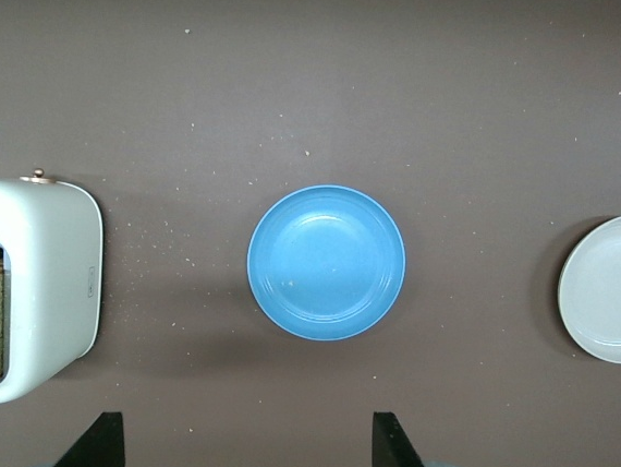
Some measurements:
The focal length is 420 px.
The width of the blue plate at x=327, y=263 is 198 millimeters.
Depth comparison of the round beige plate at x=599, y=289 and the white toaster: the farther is the round beige plate.
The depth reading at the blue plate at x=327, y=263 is 548 millimeters.
